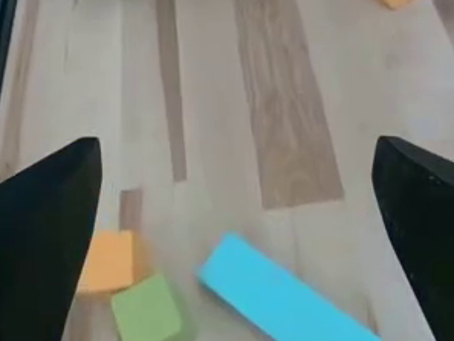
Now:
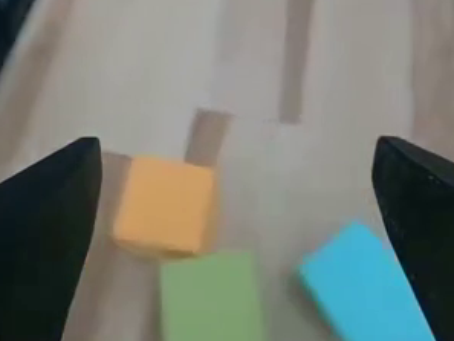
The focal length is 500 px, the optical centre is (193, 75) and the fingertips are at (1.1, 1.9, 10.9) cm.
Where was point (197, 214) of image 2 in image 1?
[129, 261]
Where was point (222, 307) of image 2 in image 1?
[151, 313]
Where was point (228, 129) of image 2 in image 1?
[143, 198]
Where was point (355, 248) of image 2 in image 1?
[229, 252]
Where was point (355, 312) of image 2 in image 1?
[236, 292]
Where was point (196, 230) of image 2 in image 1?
[129, 272]
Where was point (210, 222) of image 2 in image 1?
[136, 264]
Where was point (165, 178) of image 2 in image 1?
[104, 246]
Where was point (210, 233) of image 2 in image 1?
[137, 271]
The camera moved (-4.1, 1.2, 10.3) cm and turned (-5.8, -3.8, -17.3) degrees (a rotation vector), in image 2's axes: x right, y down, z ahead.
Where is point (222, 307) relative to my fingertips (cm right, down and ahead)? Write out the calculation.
Match in image 1: (151, 313)
Lens distortion: small
With the camera's turn undone = (151, 313) rotated by (5.8, 3.8, 17.3) degrees = (127, 236)
Parallax in x = 127 - 222 = -95 px
Pixels from centre = 127 - 193 = -66 px
Depth = (focal length * move right - pixels from centre * move ahead) / parallax = (500 * (-4.1) - (-66) * 10.3) / (-95) = (-2050 - (-679.8)) / (-95) = -1370.2 / (-95) = 14.4 cm
Right of the camera = (x - centre x) * depth / focal length = (222 - 193) * 14.4 / 500 = 0.8 cm
Down from the camera = (y - centre y) * depth / focal length = (307 - 75) * 14.4 / 500 = 6.7 cm
From the fingertips = (right, down, depth) - fingertips = (0.8, 6.7, 14.4) - (1.1, 1.9, 10.9) = (-0.3, 4.8, 3.5) cm
Would closing now pinch that exact spot? no
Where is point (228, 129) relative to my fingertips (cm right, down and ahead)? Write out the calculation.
Match in image 1: (143, 198)
Lens distortion: small
With the camera's turn undone = (143, 198) rotated by (5.8, 3.8, 17.3) degrees = (150, 131)
Parallax in x = 150 - 228 = -78 px
Pixels from centre = 150 - 193 = -43 px
Depth = (focal length * move right - pixels from centre * move ahead) / parallax = (500 * (-4.1) - (-43) * 10.3) / (-78) = (-2050 - (-442.9)) / (-78) = -1607.1 / (-78) = 20.6 cm
Right of the camera = (x - centre x) * depth / focal length = (228 - 193) * 20.6 / 500 = 1.4 cm
Down from the camera = (y - centre y) * depth / focal length = (129 - 75) * 20.6 / 500 = 2.2 cm
From the fingertips = (right, down, depth) - fingertips = (1.4, 2.2, 20.6) - (1.1, 1.9, 10.9) = (0.3, 0.3, 9.7) cm
Would closing now pinch that exact spot? no
